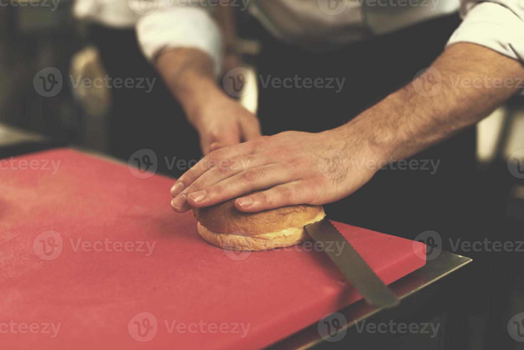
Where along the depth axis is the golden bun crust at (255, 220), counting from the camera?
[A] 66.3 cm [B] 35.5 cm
A
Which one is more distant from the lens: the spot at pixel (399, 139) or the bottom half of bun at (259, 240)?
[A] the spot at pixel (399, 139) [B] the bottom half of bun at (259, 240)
A
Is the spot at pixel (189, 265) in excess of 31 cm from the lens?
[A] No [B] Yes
B
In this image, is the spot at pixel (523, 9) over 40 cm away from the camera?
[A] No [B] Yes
B
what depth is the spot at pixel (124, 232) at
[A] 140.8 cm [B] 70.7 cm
B
